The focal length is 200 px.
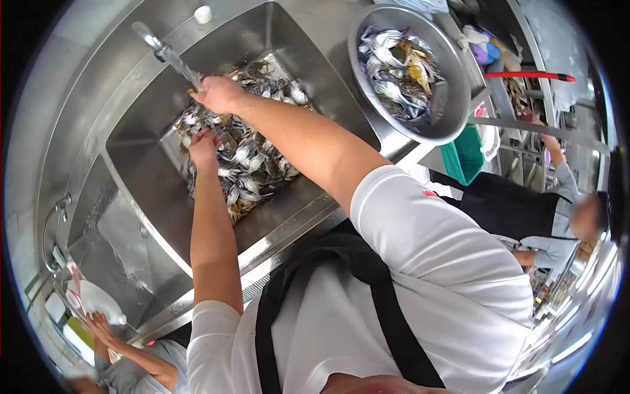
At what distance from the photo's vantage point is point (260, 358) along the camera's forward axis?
16.4cm

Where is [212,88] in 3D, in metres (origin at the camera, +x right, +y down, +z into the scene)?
(-0.201, -0.213, 0.317)

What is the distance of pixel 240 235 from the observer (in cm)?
73.6

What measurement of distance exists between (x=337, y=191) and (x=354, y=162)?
1.87 inches

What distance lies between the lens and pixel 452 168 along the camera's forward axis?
103.5 cm

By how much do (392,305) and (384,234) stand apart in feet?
0.228

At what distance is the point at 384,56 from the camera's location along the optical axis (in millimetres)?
371

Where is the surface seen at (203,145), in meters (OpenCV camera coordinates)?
(-0.266, -0.125, 0.419)

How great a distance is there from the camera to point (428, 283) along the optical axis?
0.463 ft

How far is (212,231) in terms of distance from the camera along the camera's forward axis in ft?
1.124

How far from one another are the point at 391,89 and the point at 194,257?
0.548 meters

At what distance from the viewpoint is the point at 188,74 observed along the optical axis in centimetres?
23.7

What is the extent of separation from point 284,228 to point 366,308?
337mm

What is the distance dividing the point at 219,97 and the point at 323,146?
23.8 centimetres

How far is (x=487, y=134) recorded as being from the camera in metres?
0.885

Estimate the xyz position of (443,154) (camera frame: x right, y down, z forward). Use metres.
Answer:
(0.778, -0.262, 1.029)

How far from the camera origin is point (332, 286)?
22.8 cm

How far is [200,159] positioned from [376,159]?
381 millimetres
